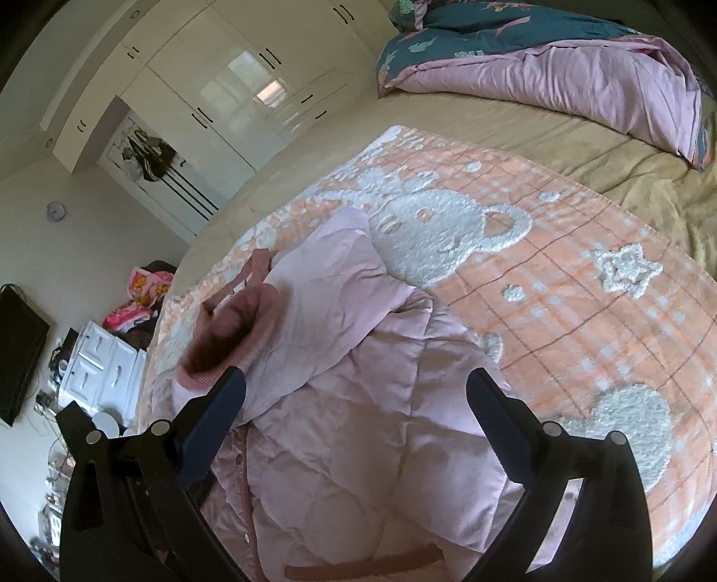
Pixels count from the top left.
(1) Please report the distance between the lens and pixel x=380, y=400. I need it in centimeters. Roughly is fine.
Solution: About 20 cm.
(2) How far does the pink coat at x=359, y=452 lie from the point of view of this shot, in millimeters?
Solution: About 184 mm.
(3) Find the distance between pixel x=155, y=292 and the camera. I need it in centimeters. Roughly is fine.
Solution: About 180 cm.
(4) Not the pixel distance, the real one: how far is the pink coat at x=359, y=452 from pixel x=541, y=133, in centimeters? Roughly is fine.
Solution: About 48 cm.
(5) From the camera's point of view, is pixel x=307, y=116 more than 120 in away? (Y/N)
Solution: N.
